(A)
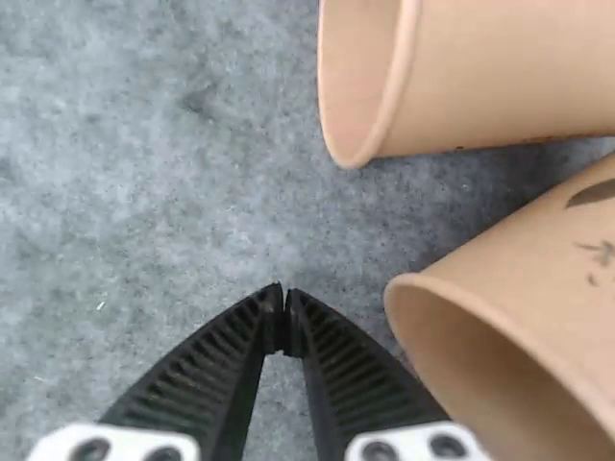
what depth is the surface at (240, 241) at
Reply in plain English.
Somewhere near 5.5 inches.
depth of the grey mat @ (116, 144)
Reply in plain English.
Looks like 5.5 inches.
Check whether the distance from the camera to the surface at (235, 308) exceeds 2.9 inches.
Yes.
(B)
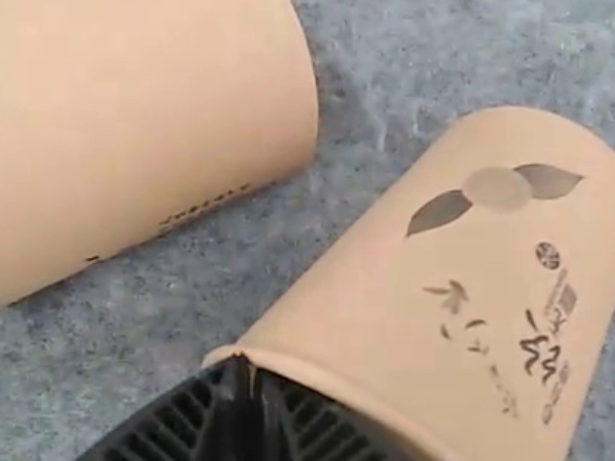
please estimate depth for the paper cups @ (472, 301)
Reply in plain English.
It's about 5.0 inches away.
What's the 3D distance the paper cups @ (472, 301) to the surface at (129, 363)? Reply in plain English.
The distance is about 3.6 inches.
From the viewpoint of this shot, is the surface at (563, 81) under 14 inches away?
Yes.
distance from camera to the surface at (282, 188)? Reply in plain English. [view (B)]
Roughly 7.9 inches.
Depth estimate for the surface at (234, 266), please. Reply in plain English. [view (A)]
About 5.4 inches.
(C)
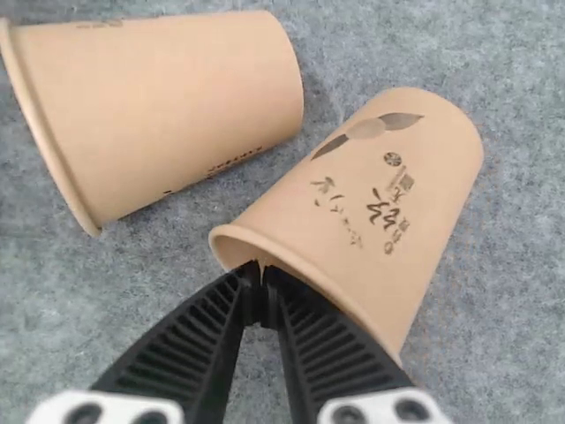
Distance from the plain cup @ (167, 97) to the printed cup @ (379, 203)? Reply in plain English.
My estimate is 2.9 inches.
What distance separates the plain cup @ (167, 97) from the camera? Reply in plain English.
It's about 4.9 inches away.
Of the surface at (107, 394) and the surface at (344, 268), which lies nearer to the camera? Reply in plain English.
The nearer one is the surface at (107, 394).
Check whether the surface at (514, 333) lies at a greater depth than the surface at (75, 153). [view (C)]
Yes.
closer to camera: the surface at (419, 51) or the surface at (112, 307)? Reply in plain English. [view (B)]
It's the surface at (112, 307).
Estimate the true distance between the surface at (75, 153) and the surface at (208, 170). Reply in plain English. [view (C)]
Somewhere around 1.9 inches.
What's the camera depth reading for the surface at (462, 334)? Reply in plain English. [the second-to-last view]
4.8 inches, roughly.
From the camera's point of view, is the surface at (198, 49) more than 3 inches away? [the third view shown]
Yes.
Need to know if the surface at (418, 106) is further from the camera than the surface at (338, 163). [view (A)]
No.
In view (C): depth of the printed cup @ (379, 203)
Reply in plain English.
I'd estimate 4.7 inches.
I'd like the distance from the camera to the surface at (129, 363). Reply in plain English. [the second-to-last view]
Looks like 6.9 inches.
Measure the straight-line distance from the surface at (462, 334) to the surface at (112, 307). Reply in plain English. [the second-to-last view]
Estimated: 3.9 inches.
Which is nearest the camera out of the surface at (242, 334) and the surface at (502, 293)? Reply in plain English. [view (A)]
Closer: the surface at (502, 293)
